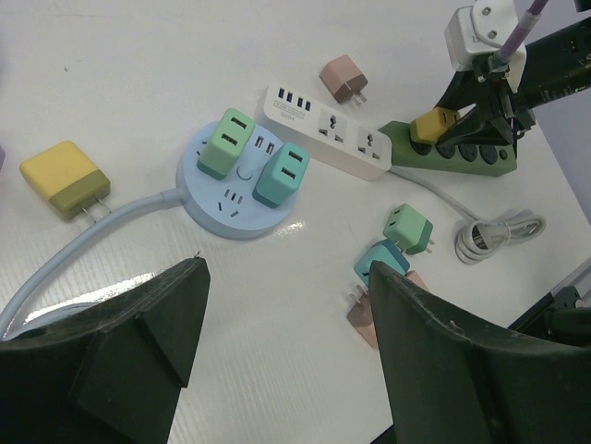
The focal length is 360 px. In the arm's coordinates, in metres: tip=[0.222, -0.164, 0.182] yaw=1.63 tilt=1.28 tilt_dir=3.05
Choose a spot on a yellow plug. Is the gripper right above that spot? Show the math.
Yellow plug: pixel (60, 173)
Spot straight below the gripper: (197, 310)
Offset right in the image ≈ -0.112 m
Offset up in the image ≈ 0.083 m
Image right, in the arm's axes = (cos(yaw), sin(yaw)) = (cos(1.63), sin(1.63)) = (-0.059, 0.998)
Image up, in the arm's axes = (-sin(yaw), cos(yaw)) = (-0.998, -0.059)
Move = offset right × image right + offset up × image up = -0.112 × (-0.059, 0.998) + 0.083 × (-0.998, -0.059) = (-0.076, -0.117) m
Goal = tip + move = (0.222, -0.164) + (-0.076, -0.117) = (0.146, -0.281) m
Length of the move = √((-0.076)² + (-0.117)²) = 0.140 m
Lined up (within 0.02 m)? 0.140 ≥ 0.02, so no
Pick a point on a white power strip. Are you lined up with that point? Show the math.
White power strip: pixel (335, 139)
Spot straight below the gripper: (197, 310)
Offset right in the image ≈ 0.120 m
Offset up in the image ≈ 0.184 m
Image right, in the arm's axes = (cos(yaw), sin(yaw)) = (cos(1.63), sin(1.63)) = (-0.059, 0.998)
Image up, in the arm's axes = (-sin(yaw), cos(yaw)) = (-0.998, -0.059)
Move = offset right × image right + offset up × image up = 0.120 × (-0.059, 0.998) + 0.184 × (-0.998, -0.059) = (-0.191, 0.109) m
Goal = tip + move = (0.222, -0.164) + (-0.191, 0.109) = (0.031, -0.055) m
Length of the move = √((-0.191)² + 0.109²) = 0.220 m
Lined up (within 0.02 m)? 0.220 ≥ 0.02, so no
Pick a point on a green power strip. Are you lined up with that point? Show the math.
Green power strip: pixel (473, 159)
Spot straight below the gripper: (197, 310)
Offset right in the image ≈ 0.339 m
Offset up in the image ≈ 0.218 m
Image right, in the arm's axes = (cos(yaw), sin(yaw)) = (cos(1.63), sin(1.63)) = (-0.059, 0.998)
Image up, in the arm's axes = (-sin(yaw), cos(yaw)) = (-0.998, -0.059)
Move = offset right × image right + offset up × image up = 0.339 × (-0.059, 0.998) + 0.218 × (-0.998, -0.059) = (-0.238, 0.325) m
Goal = tip + move = (0.222, -0.164) + (-0.238, 0.325) = (-0.016, 0.161) m
Length of the move = √((-0.238)² + 0.325²) = 0.403 m
Lined up (within 0.02 m)? 0.403 ≥ 0.02, so no
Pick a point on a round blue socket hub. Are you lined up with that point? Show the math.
Round blue socket hub: pixel (223, 205)
Spot straight below the gripper: (197, 310)
Offset right in the image ≈ 0.006 m
Offset up in the image ≈ 0.083 m
Image right, in the arm's axes = (cos(yaw), sin(yaw)) = (cos(1.63), sin(1.63)) = (-0.059, 0.998)
Image up, in the arm's axes = (-sin(yaw), cos(yaw)) = (-0.998, -0.059)
Move = offset right × image right + offset up × image up = 0.006 × (-0.059, 0.998) + 0.083 × (-0.998, -0.059) = (-0.083, 0.001) m
Goal = tip + move = (0.222, -0.164) + (-0.083, 0.001) = (0.139, -0.163) m
Length of the move = √((-0.083)² + 0.001²) = 0.083 m
Lined up (within 0.02 m)? 0.083 ≥ 0.02, so no
